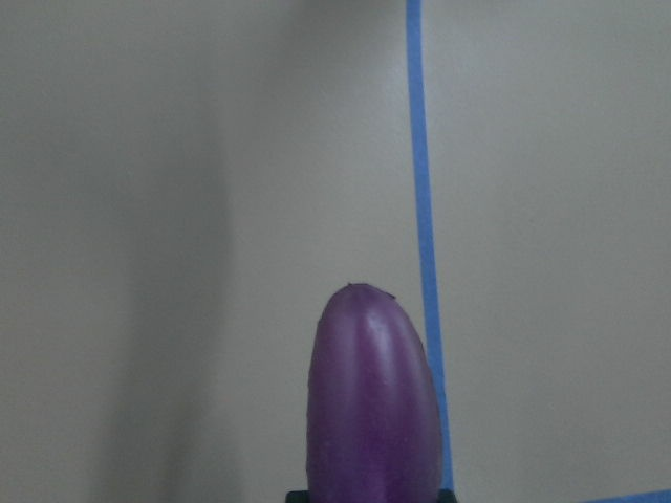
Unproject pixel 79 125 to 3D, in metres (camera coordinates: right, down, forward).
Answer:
(-0.144, -0.072, 0.272)

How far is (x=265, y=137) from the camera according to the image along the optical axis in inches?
11.43

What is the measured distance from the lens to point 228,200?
284 millimetres

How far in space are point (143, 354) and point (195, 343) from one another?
0.029 meters

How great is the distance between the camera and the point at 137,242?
27.3 centimetres

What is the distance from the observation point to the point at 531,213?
12.50 inches

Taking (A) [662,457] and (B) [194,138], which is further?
(A) [662,457]

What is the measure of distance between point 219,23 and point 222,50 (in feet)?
0.055

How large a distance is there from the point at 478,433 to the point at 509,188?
0.513 ft

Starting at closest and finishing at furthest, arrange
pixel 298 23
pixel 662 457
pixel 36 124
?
1. pixel 36 124
2. pixel 298 23
3. pixel 662 457

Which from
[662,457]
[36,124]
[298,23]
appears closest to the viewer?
[36,124]

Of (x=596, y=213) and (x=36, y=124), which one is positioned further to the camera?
(x=596, y=213)

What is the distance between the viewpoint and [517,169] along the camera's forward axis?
0.318 m

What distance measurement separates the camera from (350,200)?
0.297m

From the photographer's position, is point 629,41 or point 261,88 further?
point 629,41

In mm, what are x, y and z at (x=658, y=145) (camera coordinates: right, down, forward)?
(226, -76, 339)

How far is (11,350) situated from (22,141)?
0.113 m

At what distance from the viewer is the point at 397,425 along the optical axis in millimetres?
130

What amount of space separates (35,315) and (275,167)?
155 millimetres

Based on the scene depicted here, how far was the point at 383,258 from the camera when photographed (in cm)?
29.8

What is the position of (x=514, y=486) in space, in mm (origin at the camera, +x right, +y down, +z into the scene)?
(111, 145, 303)

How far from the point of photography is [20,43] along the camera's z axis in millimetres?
269

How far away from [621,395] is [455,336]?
0.122 metres
